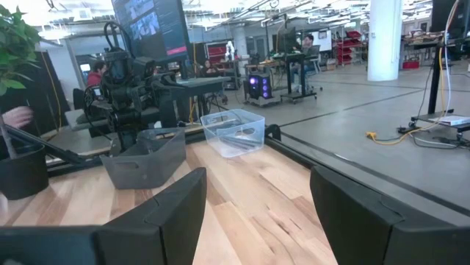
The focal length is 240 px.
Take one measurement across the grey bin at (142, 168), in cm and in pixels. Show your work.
Physical size ≈ 19.4 cm
Opposite edges: (111, 178), (184, 141)
Apparent size = √((184 - 111)² + (178 - 141)²) = 82 px
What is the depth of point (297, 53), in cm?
409.7
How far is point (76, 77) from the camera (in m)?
4.461
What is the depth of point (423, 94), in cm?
380.5
